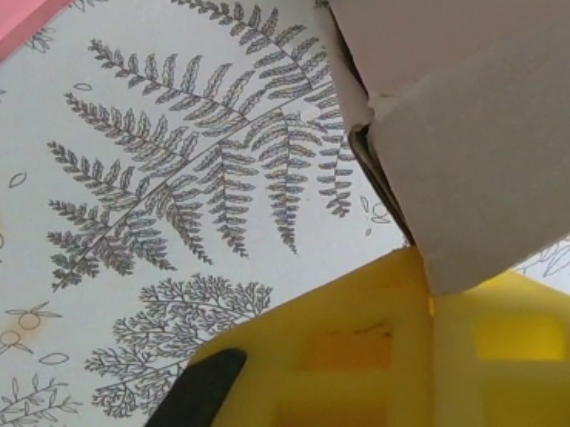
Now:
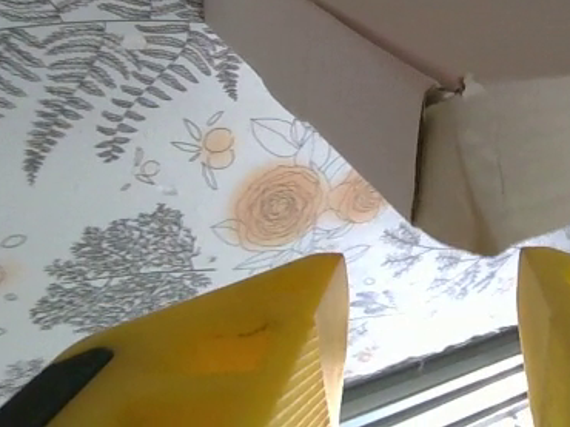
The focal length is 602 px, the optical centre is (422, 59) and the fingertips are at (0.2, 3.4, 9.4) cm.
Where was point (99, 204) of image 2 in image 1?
[354, 252]
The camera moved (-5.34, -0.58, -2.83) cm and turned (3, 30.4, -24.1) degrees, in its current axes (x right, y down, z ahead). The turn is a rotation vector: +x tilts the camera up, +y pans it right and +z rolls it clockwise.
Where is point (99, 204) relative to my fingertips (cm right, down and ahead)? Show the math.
In image 1: (354, 252)
Lens distortion: small
Corrected for the turn = (354, 252) rotated by (-3, -30.4, 24.1) degrees = (-141, 208)
Shift in x = -141 − 99 = -240 px
Pixels from centre = -141 − 422 = -563 px
Depth = (focal length × move right − pixels from centre × move ahead) / shift = (602 × (-5.34) − (-563) × (-2.83)) / (-240) = (-3214.68 − 1593.29) / (-240) = -4807.97 / (-240) = 20.0 cm
Right of the camera ≈ -10.9 cm
Down from the camera ≈ 4.9 cm
From the fingertips = (right, down, depth) − fingertips = (-10.9, 4.9, 20.0) − (0.2, 3.4, 9.4) = (-11.1, 1.5, 10.6) cm
If I closed now, would that point be between the fingertips? no
